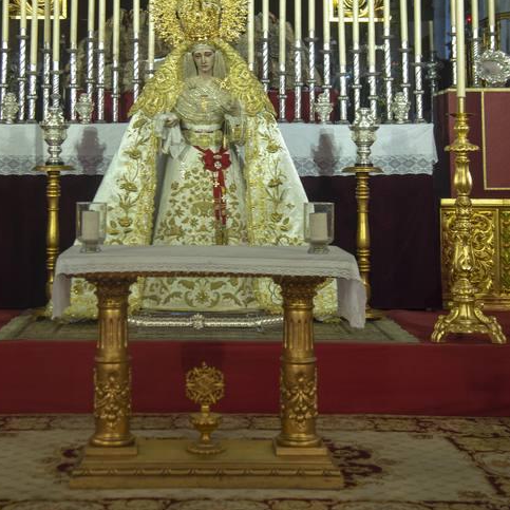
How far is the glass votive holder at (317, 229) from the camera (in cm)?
447.3
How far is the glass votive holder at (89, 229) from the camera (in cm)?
447.7
